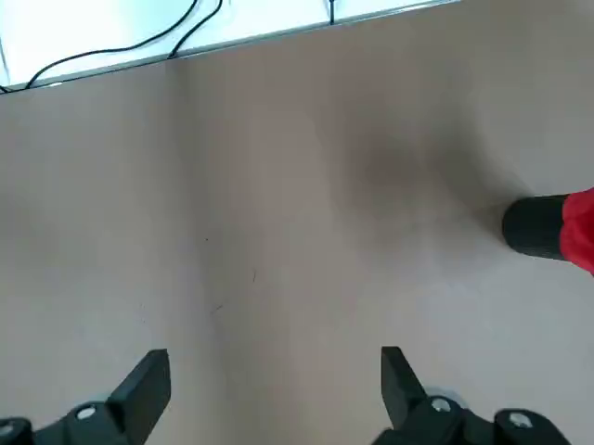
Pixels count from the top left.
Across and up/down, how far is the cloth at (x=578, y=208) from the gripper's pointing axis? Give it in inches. 9.4 in to the right; 2.0 in up.
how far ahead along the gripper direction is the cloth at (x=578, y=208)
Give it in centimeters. 14.6 cm.
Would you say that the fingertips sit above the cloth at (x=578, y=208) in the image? No.
